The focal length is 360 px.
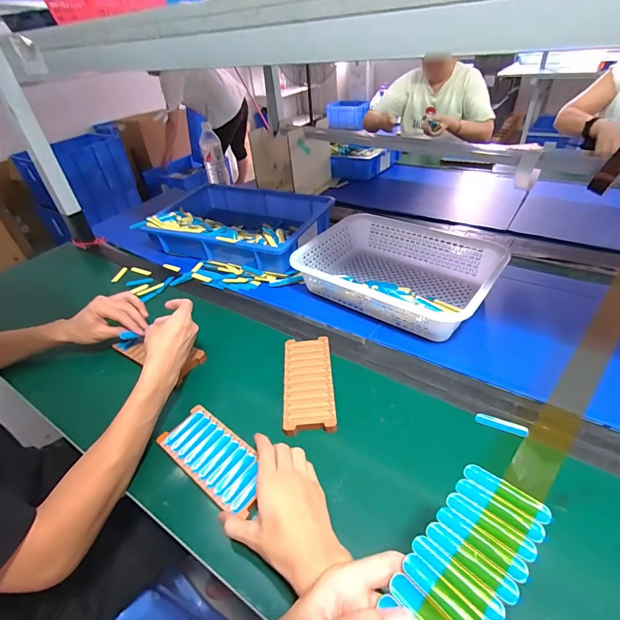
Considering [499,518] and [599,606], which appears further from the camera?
[599,606]

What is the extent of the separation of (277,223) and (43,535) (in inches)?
31.63

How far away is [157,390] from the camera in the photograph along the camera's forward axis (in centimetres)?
48.7

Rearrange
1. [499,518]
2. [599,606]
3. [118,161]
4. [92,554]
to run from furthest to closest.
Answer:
[118,161] > [92,554] > [599,606] > [499,518]

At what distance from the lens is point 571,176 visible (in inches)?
47.00

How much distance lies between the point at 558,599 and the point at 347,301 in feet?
1.565

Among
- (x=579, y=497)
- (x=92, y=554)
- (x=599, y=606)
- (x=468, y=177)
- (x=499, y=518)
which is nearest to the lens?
(x=499, y=518)

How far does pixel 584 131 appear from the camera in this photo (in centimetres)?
125.1

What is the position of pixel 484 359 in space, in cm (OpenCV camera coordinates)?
(27.6, 7.9, 57.7)

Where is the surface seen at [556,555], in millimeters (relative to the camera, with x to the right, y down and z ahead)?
(247, 245, 364)

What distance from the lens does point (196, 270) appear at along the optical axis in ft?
2.845

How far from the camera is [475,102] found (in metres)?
1.513

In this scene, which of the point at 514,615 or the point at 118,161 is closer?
the point at 514,615

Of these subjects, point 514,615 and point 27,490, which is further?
point 27,490

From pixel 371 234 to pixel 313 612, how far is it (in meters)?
0.731

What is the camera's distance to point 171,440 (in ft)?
1.648

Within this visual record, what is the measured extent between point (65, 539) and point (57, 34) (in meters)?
0.837

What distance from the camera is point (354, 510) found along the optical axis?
424 mm

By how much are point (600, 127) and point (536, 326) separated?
3.426 feet

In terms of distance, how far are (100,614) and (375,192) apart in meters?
1.214

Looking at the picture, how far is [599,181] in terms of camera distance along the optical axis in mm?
678

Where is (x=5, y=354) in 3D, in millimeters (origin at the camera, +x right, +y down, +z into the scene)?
(-509, 74, 611)

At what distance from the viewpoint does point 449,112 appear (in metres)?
1.556
